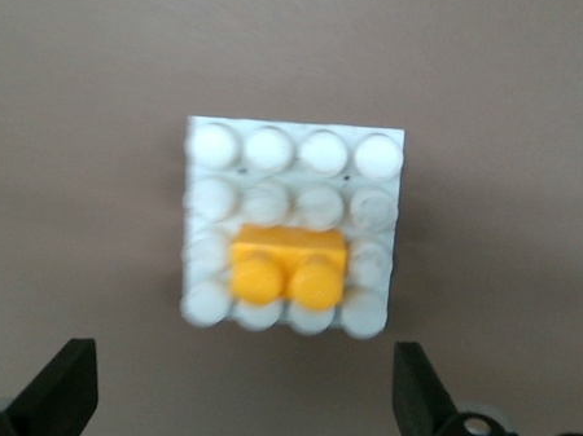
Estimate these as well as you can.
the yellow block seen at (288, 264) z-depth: 10.7 in.
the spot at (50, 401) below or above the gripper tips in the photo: Below.
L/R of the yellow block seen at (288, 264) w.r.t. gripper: Right.
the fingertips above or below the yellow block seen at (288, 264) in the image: Below.
